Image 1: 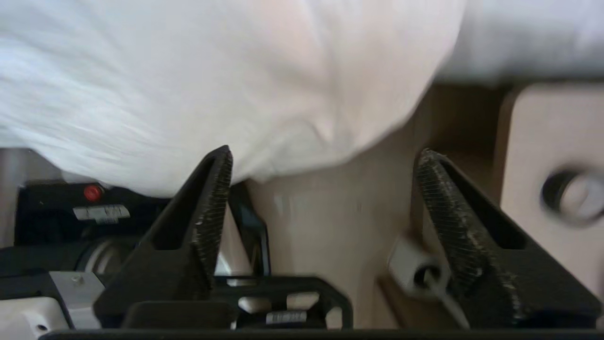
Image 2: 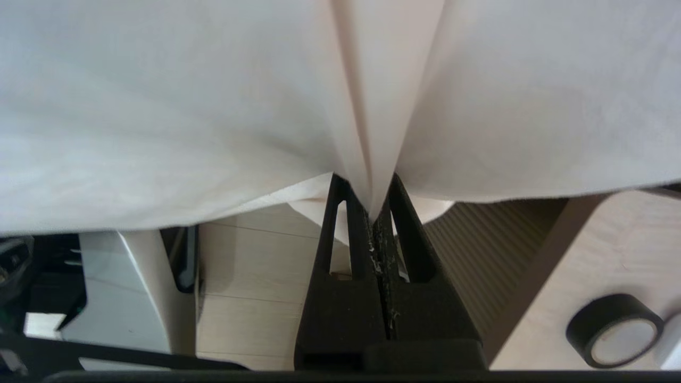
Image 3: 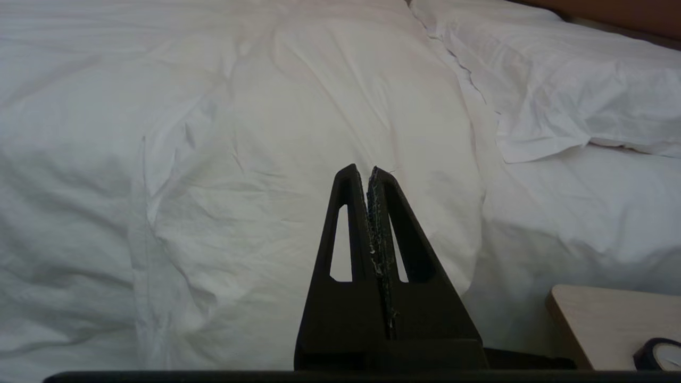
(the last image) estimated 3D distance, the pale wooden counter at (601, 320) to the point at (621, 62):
35.8 centimeters
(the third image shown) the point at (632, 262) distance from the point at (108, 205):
60.5 centimeters
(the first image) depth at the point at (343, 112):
23.6 centimeters
